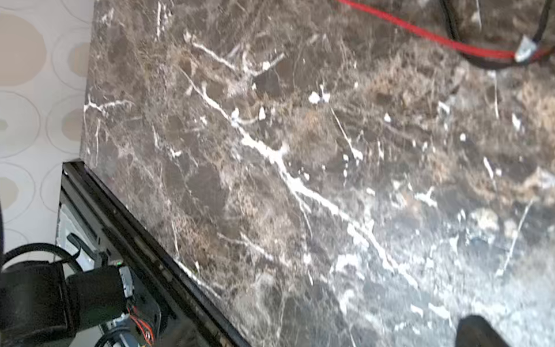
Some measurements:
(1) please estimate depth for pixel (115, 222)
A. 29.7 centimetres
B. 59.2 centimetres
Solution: B. 59.2 centimetres
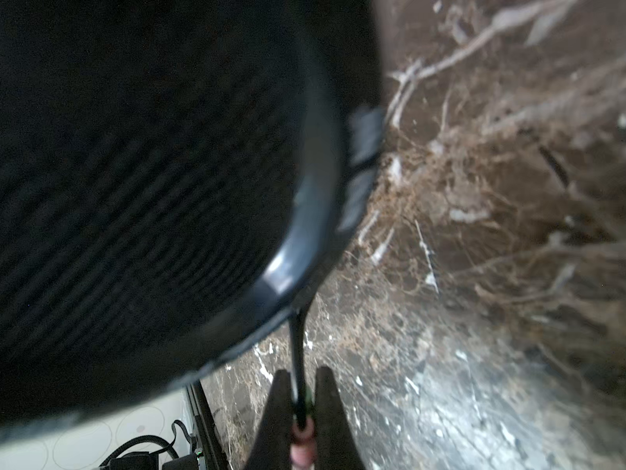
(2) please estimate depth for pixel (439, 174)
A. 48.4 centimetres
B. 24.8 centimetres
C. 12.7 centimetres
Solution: C. 12.7 centimetres
